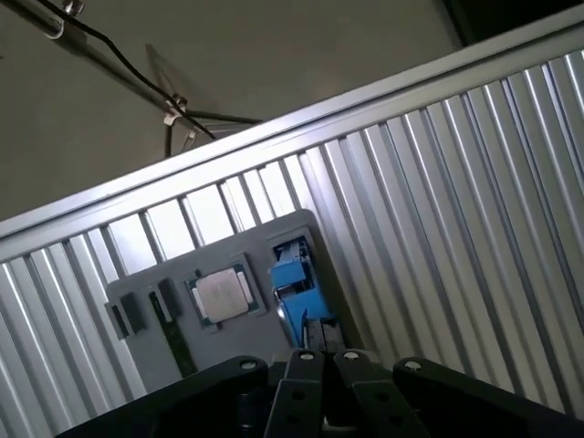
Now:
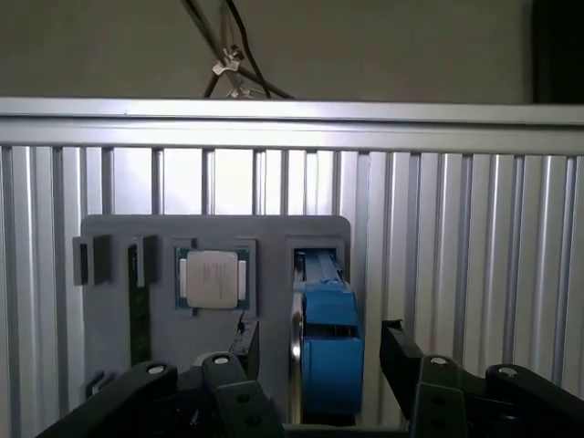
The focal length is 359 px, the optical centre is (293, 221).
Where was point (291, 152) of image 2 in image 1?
[245, 174]
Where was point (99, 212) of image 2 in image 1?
[116, 277]
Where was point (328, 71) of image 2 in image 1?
[266, 82]
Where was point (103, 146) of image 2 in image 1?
[100, 226]
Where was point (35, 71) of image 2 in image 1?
[10, 182]
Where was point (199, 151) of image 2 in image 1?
[174, 201]
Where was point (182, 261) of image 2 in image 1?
[194, 290]
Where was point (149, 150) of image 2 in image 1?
[136, 215]
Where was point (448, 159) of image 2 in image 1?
[368, 132]
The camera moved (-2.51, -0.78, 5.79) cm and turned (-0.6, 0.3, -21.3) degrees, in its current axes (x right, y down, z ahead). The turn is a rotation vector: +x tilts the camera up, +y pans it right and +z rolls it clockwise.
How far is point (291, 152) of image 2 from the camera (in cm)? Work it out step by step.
In image 1: (245, 174)
Lens distortion: small
Corrected for the turn = (245, 174) rotated by (0.6, -0.3, 21.3) degrees = (264, 156)
Shift in x = 264 - 291 = -27 px
Pixels from centre = 264 - 293 = -29 px
Depth = (focal length * move right - pixels from centre * move ahead) / shift = (359 * (-2.51) - (-29) * 5.79) / (-27) = (-901.09 - (-167.91)) / (-27) = -733.18 / (-27) = 27.2 cm
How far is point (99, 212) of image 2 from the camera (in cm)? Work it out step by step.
In image 1: (116, 277)
Lens distortion: small
Corrected for the turn = (116, 277) rotated by (0.6, -0.3, 21.3) degrees = (106, 205)
Shift in x = 106 - 99 = 7 px, too small to triangulate
Estimated depth ≈ 27.8 cm
